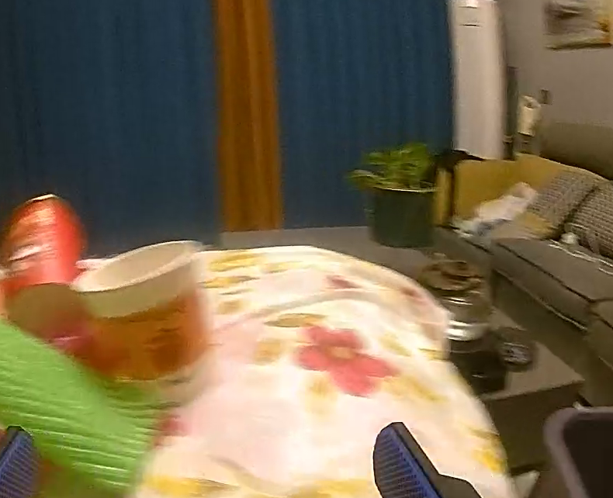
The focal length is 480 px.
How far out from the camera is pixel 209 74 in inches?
110.68

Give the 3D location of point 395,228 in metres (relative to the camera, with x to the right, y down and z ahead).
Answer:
(0.221, -0.053, 1.179)

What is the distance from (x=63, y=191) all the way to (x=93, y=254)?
1.511 feet

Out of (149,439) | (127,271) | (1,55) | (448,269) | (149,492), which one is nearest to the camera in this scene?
(149,492)

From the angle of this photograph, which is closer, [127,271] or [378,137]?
[127,271]

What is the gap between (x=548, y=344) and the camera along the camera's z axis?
59.84 inches

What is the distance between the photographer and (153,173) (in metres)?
2.880

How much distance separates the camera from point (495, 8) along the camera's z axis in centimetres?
276.4

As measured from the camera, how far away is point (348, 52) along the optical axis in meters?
2.943

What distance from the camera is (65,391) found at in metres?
0.192

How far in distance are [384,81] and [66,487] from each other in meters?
3.167

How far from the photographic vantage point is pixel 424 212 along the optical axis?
117.2cm

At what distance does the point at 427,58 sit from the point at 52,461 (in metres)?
3.339

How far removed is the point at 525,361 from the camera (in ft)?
2.898

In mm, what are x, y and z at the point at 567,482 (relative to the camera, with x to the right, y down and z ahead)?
(162, 126, 227)

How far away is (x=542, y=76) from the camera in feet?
8.932

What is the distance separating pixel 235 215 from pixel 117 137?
0.901 metres

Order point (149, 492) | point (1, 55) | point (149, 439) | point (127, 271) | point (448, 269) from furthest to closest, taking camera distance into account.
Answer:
1. point (1, 55)
2. point (448, 269)
3. point (127, 271)
4. point (149, 439)
5. point (149, 492)

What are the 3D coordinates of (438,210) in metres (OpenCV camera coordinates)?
(0.721, -0.216, 2.532)

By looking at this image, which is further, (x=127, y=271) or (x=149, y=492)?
(x=127, y=271)

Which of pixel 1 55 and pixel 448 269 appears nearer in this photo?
pixel 448 269

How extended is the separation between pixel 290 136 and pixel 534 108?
1.652m

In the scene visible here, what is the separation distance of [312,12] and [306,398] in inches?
119.92
